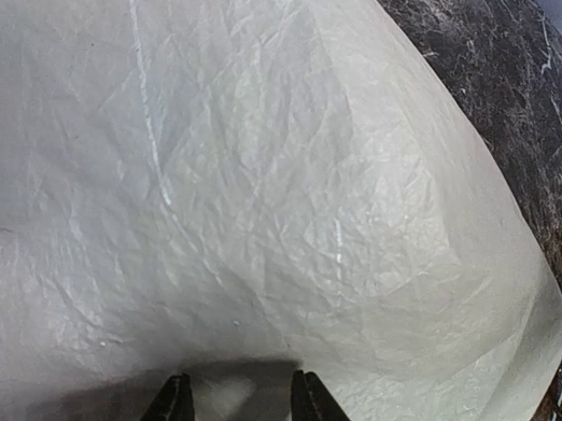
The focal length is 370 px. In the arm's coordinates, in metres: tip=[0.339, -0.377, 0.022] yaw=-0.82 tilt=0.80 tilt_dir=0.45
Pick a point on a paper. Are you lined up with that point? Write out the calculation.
Paper: at (184, 157)
Going straight down, the gripper lands at: (242, 389)
Gap right in the image ≈ -0.018 m
Gap up in the image ≈ 0.064 m
Image right, in the arm's axes = (cos(yaw), sin(yaw)) = (cos(-0.82), sin(-0.82)) = (0.682, -0.731)
Image up, in the arm's axes = (-sin(yaw), cos(yaw)) = (0.731, 0.682)
Move = gap right · image right + gap up · image up = -0.018 · (0.682, -0.731) + 0.064 · (0.731, 0.682) = (0.035, 0.057) m
New position = tip + move = (0.339, -0.377) + (0.035, 0.057) = (0.374, -0.320) m
Length of the move = √(0.035² + 0.057²) = 0.067 m
Lined up (within 0.02 m)? 0.067 ≥ 0.02, so no
